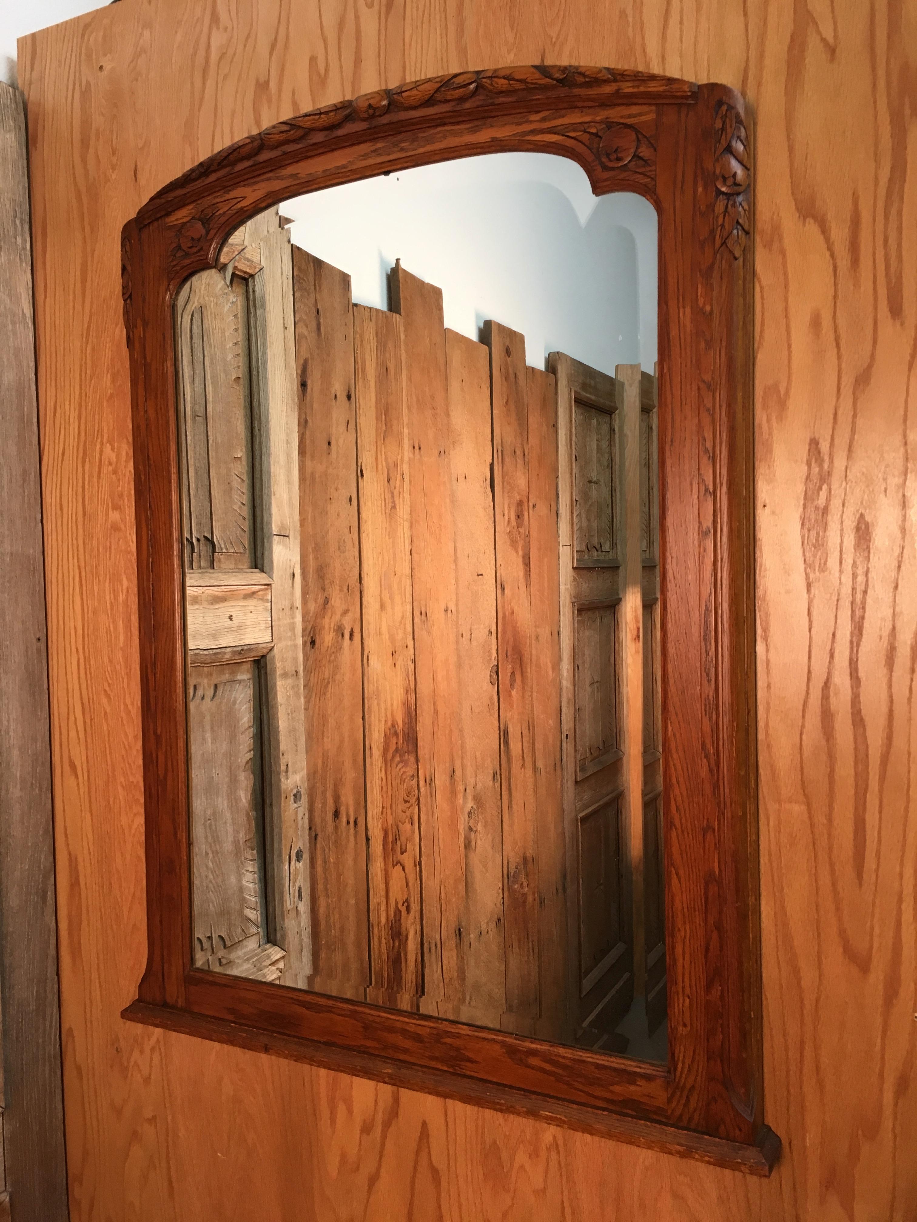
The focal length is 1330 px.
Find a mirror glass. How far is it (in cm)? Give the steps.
Position in the image: (431, 599)
Opposite edges: (412, 171), (449, 1014)
Apparent size = sqrt((449 - 412)^2 + (1014 - 171)^2) = 844 px
True size: about 103.8 cm
Distance from the camera = focal length * true size / apparent size = 1330 * 103.8 / 844 = 163.6 cm
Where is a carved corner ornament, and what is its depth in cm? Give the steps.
Position in the image: (731, 180)
Opposite edges: (729, 103), (734, 258)
Apparent size = sqrt((734 - 729)^2 + (258 - 103)^2) = 155 px
True size: about 17.0 cm
Distance from the camera = focal length * true size / apparent size = 1330 * 17.0 / 155 = 145.9 cm
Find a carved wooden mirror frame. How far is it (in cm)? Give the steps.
Position in the image: (696, 596)
Opposite edges: (482, 75), (550, 1118)
Apparent size = sqrt((550 - 482)^2 + (1118 - 75)^2) = 1045 px
True size: about 118.6 cm
Distance from the camera = focal length * true size / apparent size = 1330 * 118.6 / 1045 = 150.9 cm
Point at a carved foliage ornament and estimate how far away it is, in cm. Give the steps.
Position in the image: (411, 100)
Opposite edges: (150, 199), (682, 82)
Apparent size = sqrt((682 - 150)^2 + (199 - 82)^2) = 545 px
True size: about 65.5 cm
Distance from the camera = focal length * true size / apparent size = 1330 * 65.5 / 545 = 159.8 cm
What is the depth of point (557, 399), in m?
1.540
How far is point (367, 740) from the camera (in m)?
1.685
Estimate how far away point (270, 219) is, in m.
1.730
